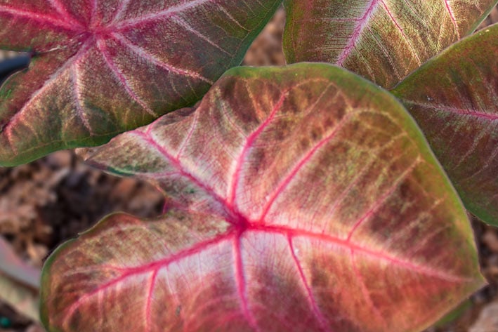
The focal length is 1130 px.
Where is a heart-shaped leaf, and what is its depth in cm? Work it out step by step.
Position in the image: (270, 229)
Opposite edges: (41, 285), (452, 190)
Size in pixels = √((452 − 41)² + (285 − 190)²) = 422 px
Real size ≈ 17.0 cm
Depth = focal length × real size ÷ size in pixels = 1130 × 17.0 ÷ 422 = 45.5 cm
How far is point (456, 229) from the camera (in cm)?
43.4
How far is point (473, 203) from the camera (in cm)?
46.5
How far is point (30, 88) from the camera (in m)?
0.480
